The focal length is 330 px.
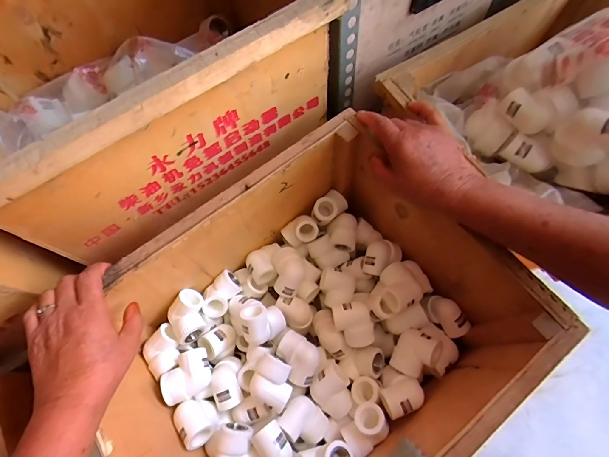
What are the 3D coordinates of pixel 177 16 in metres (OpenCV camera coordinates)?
(-0.212, -0.353, 0.550)

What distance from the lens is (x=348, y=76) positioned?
0.459m

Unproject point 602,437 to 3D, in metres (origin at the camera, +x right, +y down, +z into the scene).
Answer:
(0.443, 0.311, 0.490)

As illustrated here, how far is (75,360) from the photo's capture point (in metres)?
0.285

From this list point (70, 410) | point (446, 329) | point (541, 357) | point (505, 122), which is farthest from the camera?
point (446, 329)

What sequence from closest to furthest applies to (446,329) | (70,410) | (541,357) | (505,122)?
(70,410) → (541,357) → (505,122) → (446,329)

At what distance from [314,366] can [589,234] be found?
0.327 metres

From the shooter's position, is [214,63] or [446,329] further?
[446,329]

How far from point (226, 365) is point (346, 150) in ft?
1.081

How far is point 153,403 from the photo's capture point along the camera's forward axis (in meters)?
0.403

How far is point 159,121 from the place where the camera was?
311mm

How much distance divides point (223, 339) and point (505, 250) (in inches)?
14.56

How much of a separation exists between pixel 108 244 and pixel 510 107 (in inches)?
20.68

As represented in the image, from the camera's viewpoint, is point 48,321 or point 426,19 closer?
point 48,321

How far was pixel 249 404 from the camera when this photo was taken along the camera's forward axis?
434mm

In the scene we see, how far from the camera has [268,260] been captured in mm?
509

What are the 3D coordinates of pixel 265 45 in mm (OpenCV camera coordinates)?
(-37, -173, 312)

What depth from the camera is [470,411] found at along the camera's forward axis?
0.977ft

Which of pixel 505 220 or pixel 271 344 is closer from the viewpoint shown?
pixel 505 220

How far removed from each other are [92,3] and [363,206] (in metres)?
0.485

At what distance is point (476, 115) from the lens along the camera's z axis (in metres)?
0.456

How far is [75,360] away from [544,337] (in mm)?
422

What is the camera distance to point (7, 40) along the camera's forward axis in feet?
1.414
